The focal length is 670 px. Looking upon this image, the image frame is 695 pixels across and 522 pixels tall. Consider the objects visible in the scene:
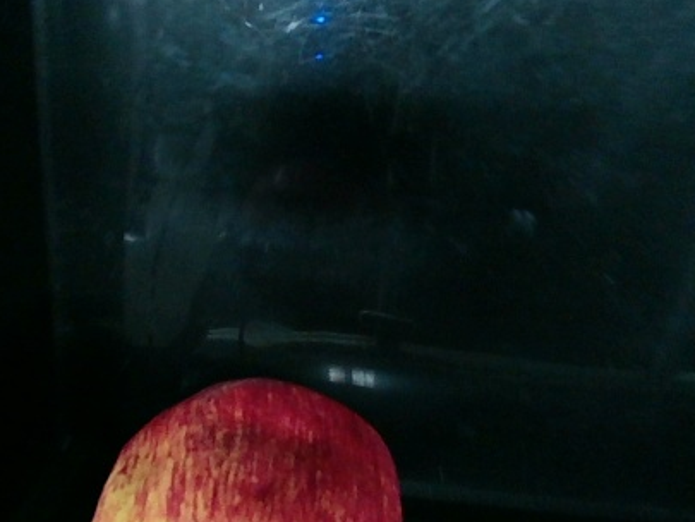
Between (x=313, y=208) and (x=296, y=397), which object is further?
(x=313, y=208)

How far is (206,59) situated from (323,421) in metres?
0.11

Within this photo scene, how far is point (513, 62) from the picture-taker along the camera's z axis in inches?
7.43

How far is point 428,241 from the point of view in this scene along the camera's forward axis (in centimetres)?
20.7

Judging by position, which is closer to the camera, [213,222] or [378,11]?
[378,11]

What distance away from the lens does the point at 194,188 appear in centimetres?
20.0

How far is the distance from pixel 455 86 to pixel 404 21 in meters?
0.02

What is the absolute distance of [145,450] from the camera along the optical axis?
129 mm

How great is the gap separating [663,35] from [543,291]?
78 millimetres

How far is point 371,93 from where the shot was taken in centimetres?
19.1

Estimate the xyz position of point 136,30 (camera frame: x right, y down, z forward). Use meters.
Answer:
(-0.058, -0.064, 0.183)

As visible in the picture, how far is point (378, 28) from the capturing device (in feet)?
0.61

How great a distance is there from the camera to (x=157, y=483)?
0.390 ft

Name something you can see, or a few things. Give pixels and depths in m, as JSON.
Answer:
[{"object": "apple", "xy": [246, 517], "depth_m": 0.111}]

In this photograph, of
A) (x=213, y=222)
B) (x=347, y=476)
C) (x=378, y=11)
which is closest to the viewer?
(x=347, y=476)

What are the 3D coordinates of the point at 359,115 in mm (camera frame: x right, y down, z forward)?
(3, -41, 193)

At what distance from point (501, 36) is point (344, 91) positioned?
45 millimetres

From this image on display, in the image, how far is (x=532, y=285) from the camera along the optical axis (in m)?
0.21
